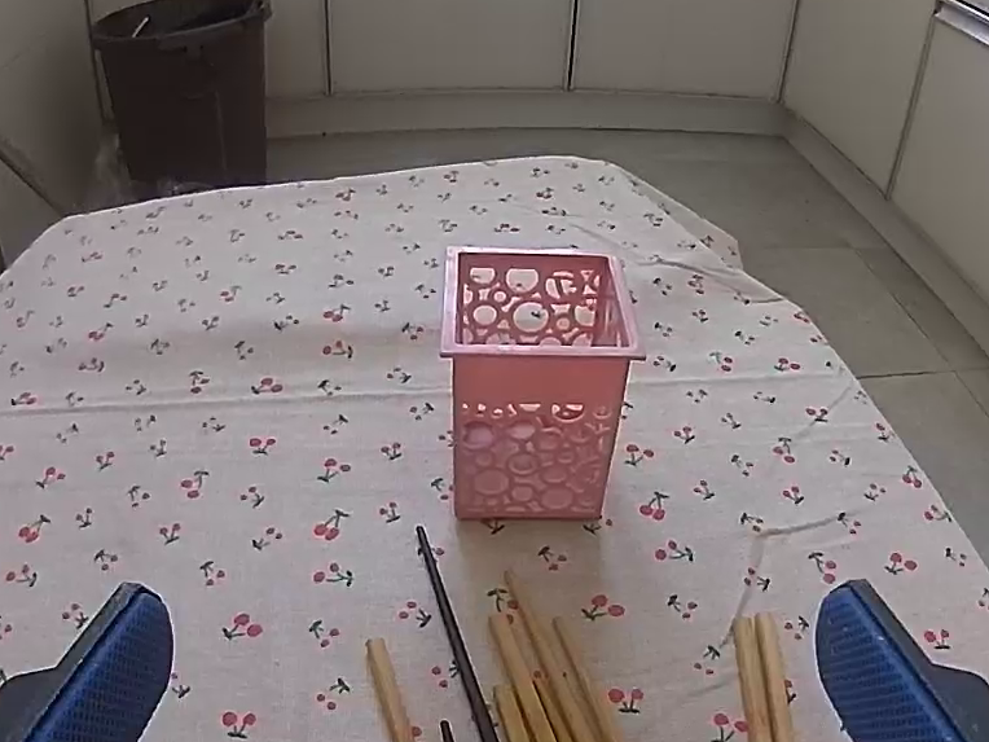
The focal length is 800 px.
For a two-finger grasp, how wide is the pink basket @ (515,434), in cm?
6.6
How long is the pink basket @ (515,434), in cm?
12.0
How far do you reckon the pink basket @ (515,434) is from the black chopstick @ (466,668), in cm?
9.7
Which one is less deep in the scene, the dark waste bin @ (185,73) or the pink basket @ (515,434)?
pink basket
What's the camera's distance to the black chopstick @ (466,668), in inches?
11.8
